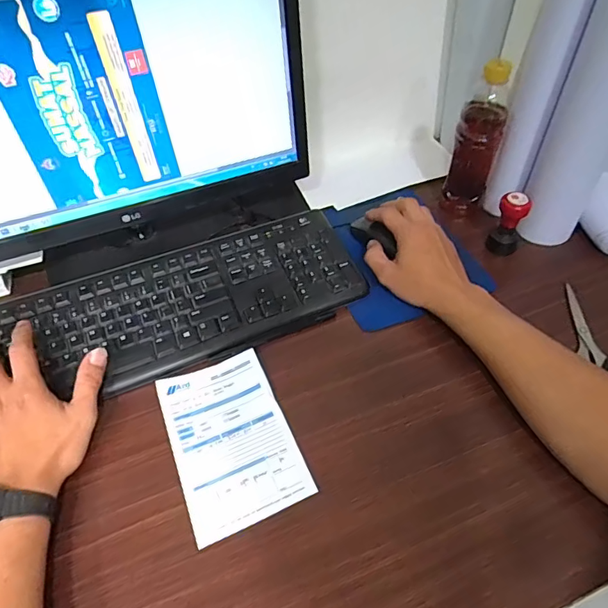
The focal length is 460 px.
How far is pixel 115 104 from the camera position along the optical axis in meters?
0.442

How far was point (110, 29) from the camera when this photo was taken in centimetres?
40.2

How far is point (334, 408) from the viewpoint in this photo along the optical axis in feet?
1.455

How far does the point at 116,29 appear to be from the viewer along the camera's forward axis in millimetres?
403

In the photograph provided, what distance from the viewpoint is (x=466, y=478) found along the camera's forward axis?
39.6cm

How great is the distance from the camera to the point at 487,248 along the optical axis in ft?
1.932

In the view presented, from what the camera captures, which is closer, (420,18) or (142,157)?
(142,157)

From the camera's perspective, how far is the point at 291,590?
1.153 feet

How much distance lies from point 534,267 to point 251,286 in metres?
0.368

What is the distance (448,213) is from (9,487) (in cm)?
57.8

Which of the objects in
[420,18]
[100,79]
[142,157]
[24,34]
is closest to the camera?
[24,34]

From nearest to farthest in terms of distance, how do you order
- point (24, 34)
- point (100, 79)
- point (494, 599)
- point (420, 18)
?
point (494, 599), point (24, 34), point (100, 79), point (420, 18)

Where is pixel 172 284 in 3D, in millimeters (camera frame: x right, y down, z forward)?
(-151, -22, 531)

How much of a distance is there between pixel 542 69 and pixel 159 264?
1.561ft

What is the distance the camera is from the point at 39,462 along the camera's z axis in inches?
15.21

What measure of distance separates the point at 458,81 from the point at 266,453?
0.562 metres

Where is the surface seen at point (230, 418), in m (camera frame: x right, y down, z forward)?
(-0.071, 0.111, 0.449)

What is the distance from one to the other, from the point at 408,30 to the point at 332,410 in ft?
1.766

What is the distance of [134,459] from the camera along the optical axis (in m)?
0.424

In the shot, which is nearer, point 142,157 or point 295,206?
point 142,157

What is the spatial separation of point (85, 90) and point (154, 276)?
0.658 ft

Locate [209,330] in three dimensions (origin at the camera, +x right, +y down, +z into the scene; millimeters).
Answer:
(-101, 28, 497)

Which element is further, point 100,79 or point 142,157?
point 142,157
